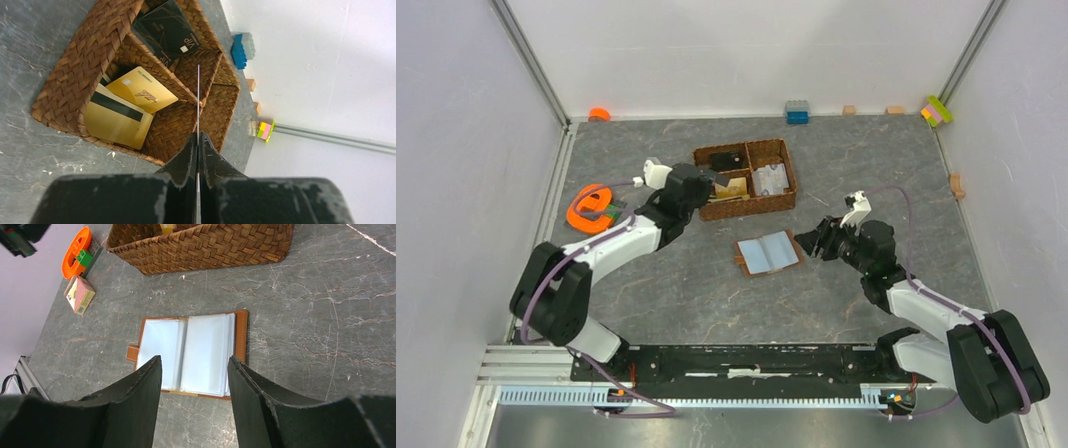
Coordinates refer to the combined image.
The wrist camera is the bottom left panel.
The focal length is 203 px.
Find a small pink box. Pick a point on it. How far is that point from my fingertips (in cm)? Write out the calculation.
Where the fingertips would meet: pixel (194, 359), depth ≈ 15.0 cm
Small pink box: pixel (79, 294), depth ≈ 47.1 cm
Forward = object depth − fingertip depth = 47.1 − 15.0 = 32.1 cm
Right of the fingertips ≈ -27.4 cm
Down from the fingertips ≈ -11.7 cm
Straight-line distance = √(forward² + right² + down²) = √(32.1² + (-27.4)² + (-11.7)²) = 43.8 cm
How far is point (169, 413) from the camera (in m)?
0.264
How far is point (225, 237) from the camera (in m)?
0.209
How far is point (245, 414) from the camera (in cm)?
9.5
